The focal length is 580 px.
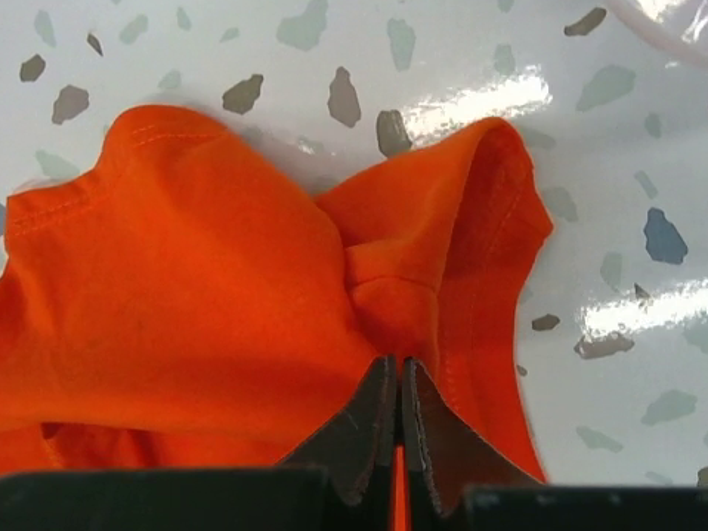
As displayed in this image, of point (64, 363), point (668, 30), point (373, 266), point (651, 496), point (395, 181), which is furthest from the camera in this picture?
point (64, 363)

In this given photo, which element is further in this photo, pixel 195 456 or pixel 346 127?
pixel 195 456

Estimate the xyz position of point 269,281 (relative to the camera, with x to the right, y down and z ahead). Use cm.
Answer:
(-2.7, 0.6, 19.5)

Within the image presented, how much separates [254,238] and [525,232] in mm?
94

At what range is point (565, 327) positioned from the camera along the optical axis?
0.21m

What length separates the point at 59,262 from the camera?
0.25 m

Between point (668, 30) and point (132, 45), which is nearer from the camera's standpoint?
point (668, 30)

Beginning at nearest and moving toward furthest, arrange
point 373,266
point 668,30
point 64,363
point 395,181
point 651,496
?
1. point 651,496
2. point 668,30
3. point 373,266
4. point 395,181
5. point 64,363

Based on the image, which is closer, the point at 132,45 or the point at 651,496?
the point at 651,496

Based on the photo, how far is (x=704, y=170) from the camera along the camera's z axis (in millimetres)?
189

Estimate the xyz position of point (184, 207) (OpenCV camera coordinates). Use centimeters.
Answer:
(-5.9, -2.0, 21.2)

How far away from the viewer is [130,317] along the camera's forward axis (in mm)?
227

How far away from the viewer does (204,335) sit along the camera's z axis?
0.692 ft

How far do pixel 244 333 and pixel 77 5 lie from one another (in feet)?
0.48

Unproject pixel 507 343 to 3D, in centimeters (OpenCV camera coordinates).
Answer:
(5.8, 3.0, 21.4)

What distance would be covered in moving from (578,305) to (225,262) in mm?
128

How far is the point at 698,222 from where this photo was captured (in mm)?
193

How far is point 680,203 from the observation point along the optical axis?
0.634 feet

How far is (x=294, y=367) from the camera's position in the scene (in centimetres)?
19.6

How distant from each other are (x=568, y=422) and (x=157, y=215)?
175 millimetres

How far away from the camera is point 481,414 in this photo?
216 mm

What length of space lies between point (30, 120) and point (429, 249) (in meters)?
0.18

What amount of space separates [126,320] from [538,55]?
178mm
